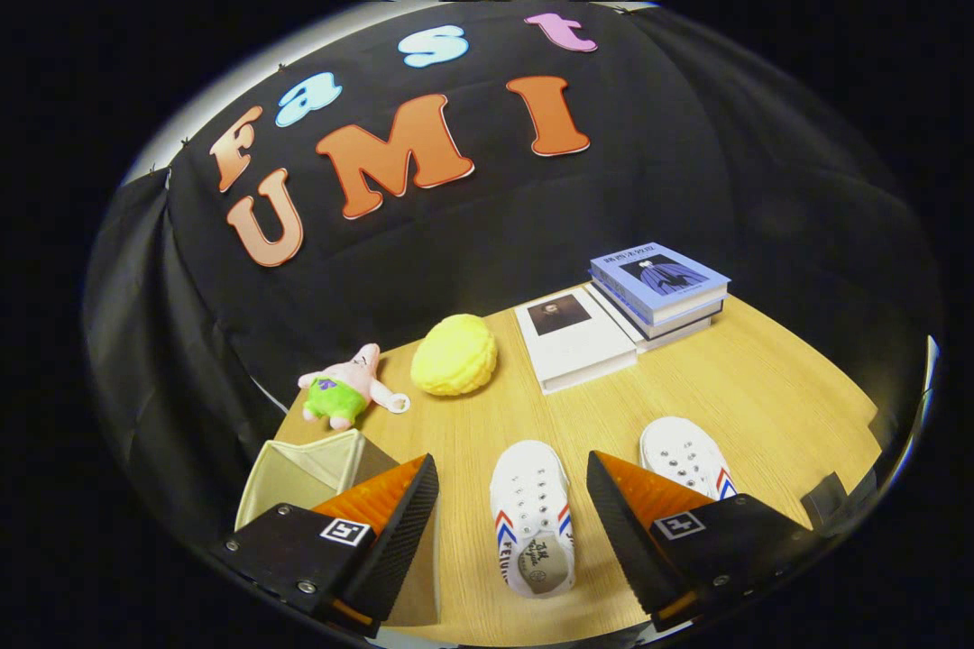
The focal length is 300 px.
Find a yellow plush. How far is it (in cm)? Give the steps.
Pixel: (455, 357)
Opposite edges: (415, 354), (496, 354)
Span in pixels = 496 - 415 = 81 px
Physical span ≈ 13.1 cm
Depth = focal length * physical span / span in pixels = 300 * 13.1 / 81 = 48.5 cm
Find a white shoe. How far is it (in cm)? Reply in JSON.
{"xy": [528, 483], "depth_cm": 26.2}
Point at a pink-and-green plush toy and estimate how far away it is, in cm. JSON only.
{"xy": [344, 386], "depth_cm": 48.1}
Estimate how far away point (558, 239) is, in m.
0.75
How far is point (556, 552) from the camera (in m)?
0.18
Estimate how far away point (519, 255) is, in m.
0.76
